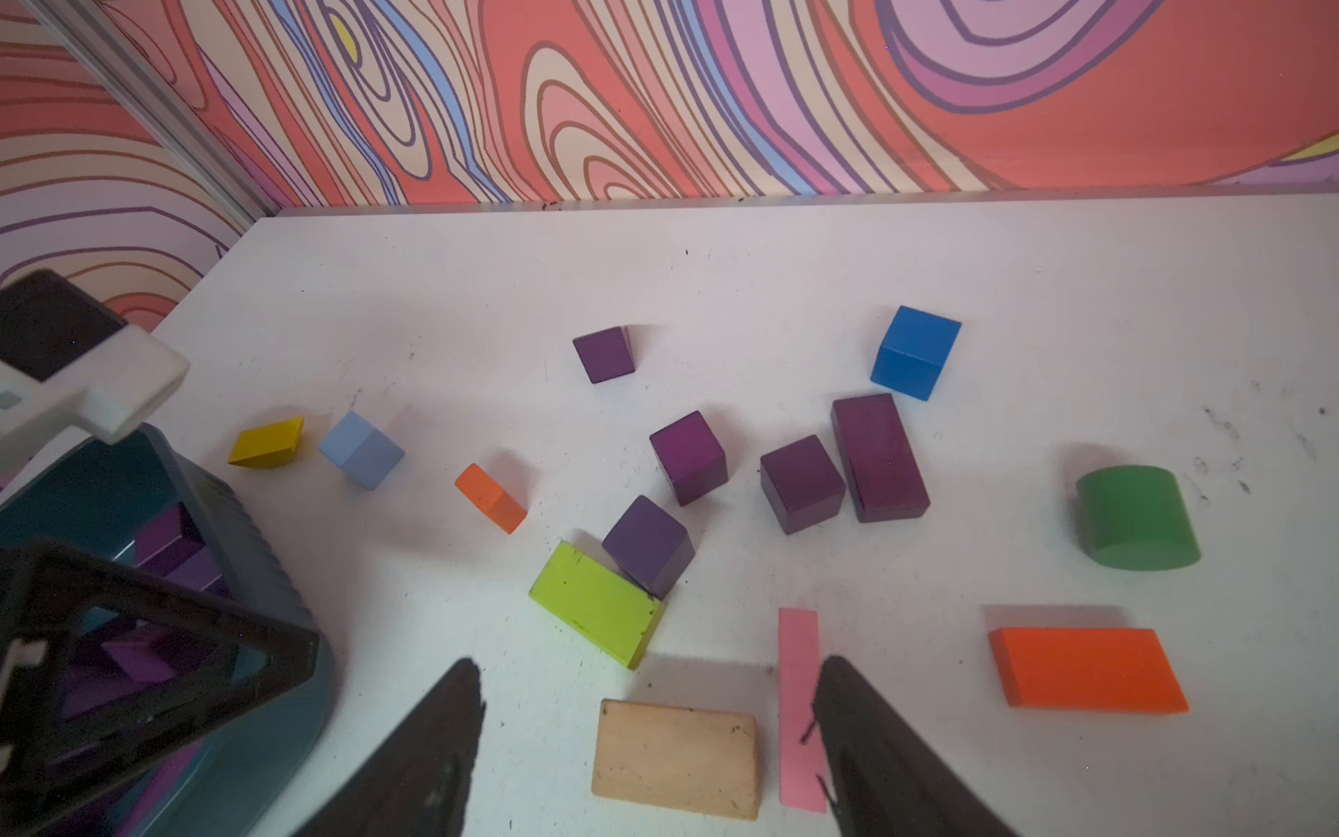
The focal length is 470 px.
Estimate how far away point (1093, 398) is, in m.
0.236
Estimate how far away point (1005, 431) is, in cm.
23.8
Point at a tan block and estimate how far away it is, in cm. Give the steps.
Position in the image: (678, 758)
Edges: (595, 751), (760, 768)
Span in the image = √((760 − 595)² + (768 − 751)²) = 166 px
Physical span ≈ 6.2 cm
Depth = focal length × physical span ÷ span in the image = 470 × 6.2 ÷ 166 = 17.6 cm
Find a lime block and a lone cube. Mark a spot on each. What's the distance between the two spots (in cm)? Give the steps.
Lime block: pixel (596, 602), depth ≈ 22.3 cm
Lone cube: pixel (602, 353), depth ≈ 29.3 cm
Offset in the image plane ≈ 12.0 cm
Depth offset = 29.3 − 22.3 = 7.0 cm
Distance = √(offset in the image plane² + depth offset²) = √(12.0² + 7.0²) = 13.9 cm
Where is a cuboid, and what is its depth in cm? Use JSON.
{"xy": [879, 457], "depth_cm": 22.9}
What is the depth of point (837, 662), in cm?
9.0
